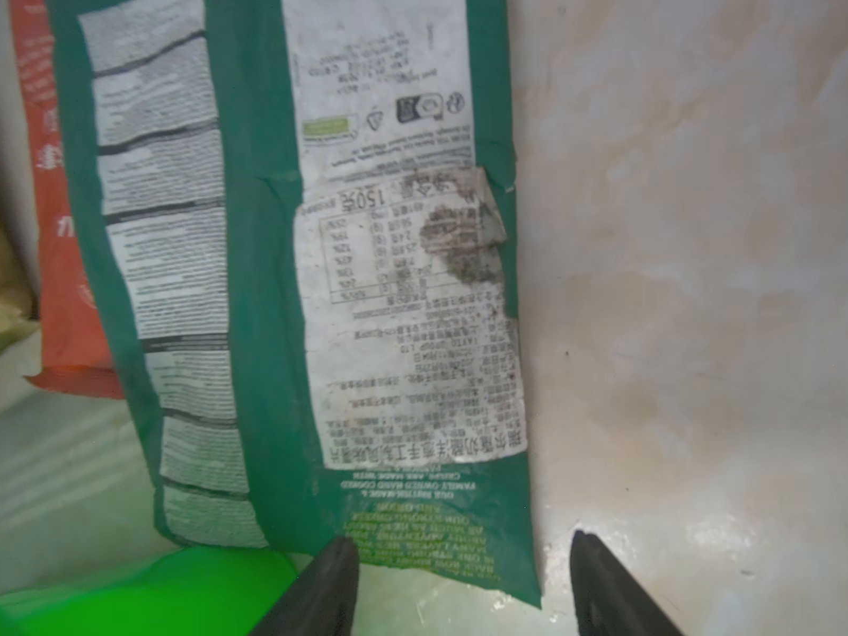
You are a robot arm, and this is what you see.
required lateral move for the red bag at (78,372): Left.
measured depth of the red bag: 182mm.
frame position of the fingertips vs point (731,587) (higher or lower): Higher.
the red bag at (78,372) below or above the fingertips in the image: Above.
